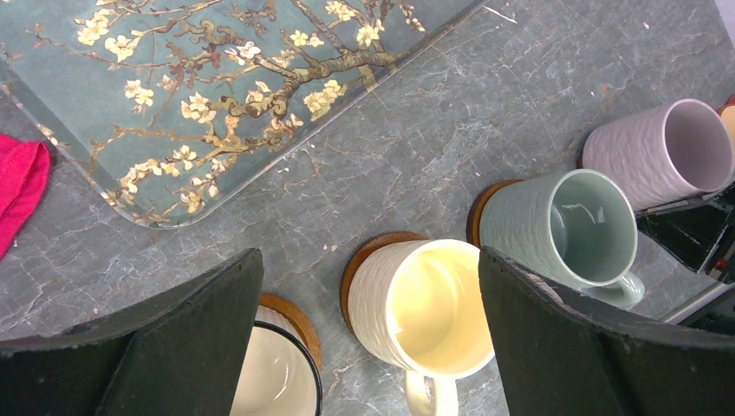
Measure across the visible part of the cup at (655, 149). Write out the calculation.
Real size ≈ 8.8 cm
Edge pixels: (644, 112), (672, 201)
Apparent size = √((672 − 644)² + (201 − 112)²) = 93 px
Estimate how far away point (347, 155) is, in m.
0.34
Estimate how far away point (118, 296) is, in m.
0.28
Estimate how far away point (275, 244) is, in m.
0.31
